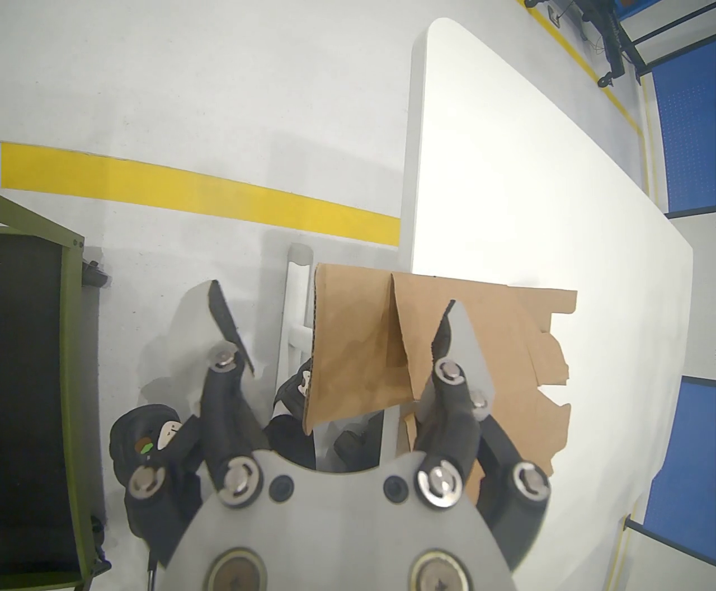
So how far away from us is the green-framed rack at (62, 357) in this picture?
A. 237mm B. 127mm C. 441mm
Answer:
C. 441mm
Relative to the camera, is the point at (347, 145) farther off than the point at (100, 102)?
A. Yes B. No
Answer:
A. Yes
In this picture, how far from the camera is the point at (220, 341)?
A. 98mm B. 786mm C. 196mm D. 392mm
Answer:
A. 98mm
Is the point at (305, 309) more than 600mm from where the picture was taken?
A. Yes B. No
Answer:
A. Yes
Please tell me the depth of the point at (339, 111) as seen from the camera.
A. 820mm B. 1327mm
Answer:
A. 820mm
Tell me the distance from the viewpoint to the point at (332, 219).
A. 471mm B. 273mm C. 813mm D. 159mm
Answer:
C. 813mm
